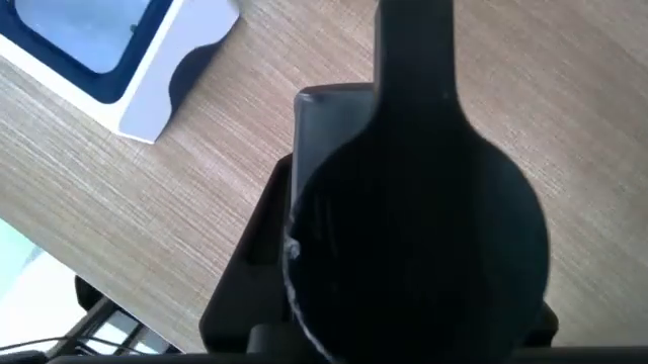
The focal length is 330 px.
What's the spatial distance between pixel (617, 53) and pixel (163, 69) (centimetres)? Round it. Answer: 28 cm
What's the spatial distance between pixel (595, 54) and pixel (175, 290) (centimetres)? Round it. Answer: 33 cm
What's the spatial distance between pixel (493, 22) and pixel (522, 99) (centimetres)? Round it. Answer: 6 cm
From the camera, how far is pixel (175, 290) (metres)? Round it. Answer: 0.23 m
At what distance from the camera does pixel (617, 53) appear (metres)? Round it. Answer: 0.22 m
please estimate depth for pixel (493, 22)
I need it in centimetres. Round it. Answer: 22 cm
